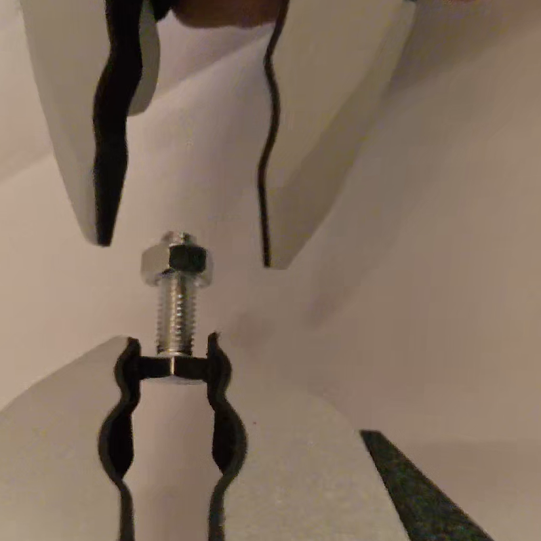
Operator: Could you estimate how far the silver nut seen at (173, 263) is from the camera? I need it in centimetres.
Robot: 12.4 cm from the camera.
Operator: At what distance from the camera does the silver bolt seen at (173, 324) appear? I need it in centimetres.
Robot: Estimated at 12.2 cm.
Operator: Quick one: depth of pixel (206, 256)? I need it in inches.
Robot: Roughly 5.1 in from the viewpoint.
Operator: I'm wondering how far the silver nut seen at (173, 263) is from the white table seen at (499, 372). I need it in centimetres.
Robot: approx 8.8 cm
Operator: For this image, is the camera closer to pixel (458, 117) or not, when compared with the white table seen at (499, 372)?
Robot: no
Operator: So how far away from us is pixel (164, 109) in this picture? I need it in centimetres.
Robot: About 26.7 cm.
